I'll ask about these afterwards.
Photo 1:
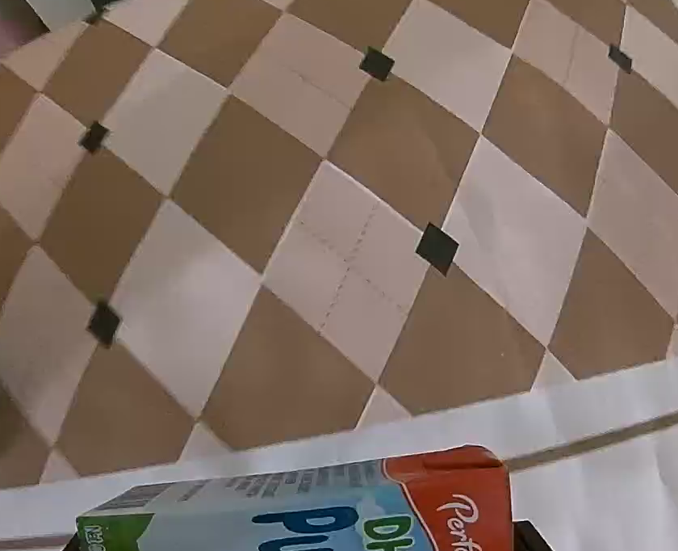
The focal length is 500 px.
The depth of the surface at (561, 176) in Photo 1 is 217 millimetres.
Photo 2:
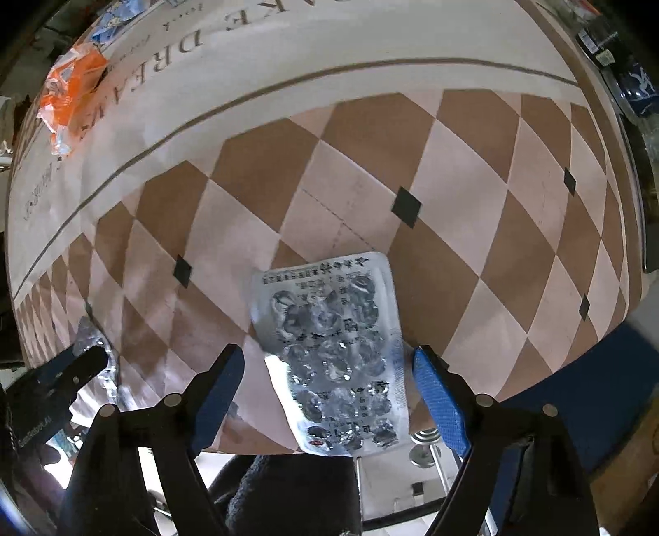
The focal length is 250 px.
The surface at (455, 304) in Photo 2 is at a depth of 284 millimetres.
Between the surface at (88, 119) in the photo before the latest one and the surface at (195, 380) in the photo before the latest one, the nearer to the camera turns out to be the surface at (195, 380) in the photo before the latest one.
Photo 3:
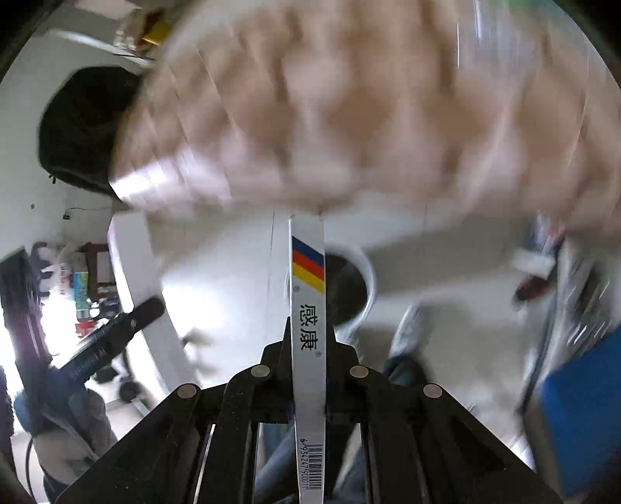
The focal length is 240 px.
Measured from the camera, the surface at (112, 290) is 1667 millimetres away.
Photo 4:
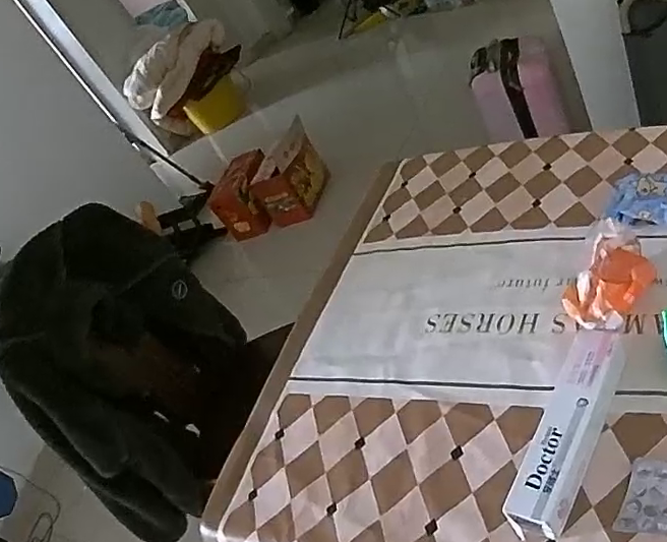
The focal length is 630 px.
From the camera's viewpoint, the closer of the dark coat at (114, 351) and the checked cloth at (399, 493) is the checked cloth.
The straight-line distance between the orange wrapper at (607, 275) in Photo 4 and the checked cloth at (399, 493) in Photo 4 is 305 millimetres.
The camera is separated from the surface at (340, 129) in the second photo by 272 millimetres.
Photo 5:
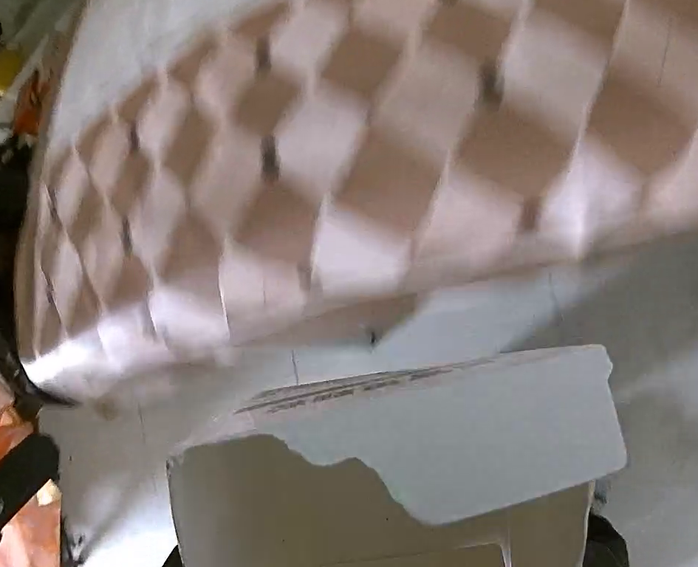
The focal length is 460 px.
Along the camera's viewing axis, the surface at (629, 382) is 745 millimetres out.
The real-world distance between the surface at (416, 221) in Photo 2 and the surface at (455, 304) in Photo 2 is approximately 112 millimetres.
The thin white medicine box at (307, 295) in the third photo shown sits 80 millimetres from the camera.
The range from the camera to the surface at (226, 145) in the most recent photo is 239 millimetres.
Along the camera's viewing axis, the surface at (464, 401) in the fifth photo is 60 millimetres out.
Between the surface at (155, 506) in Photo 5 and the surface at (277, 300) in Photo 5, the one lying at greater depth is the surface at (155, 506) in Photo 5.
